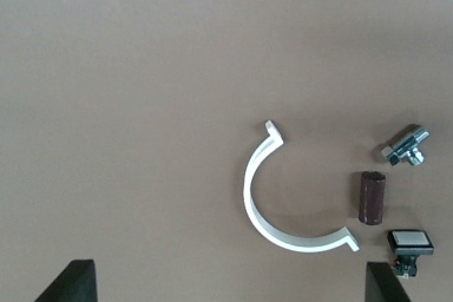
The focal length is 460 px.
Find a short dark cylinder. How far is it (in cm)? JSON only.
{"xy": [372, 181], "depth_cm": 54.9}
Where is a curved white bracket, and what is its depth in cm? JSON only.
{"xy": [339, 238], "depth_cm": 57.9}
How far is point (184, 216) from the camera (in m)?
0.588
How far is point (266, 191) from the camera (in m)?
0.580
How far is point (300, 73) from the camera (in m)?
0.540
